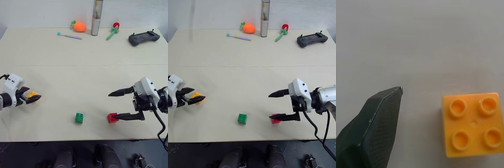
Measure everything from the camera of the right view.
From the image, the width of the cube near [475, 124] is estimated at 3.1 cm.
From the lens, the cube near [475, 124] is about 9.0 cm away.
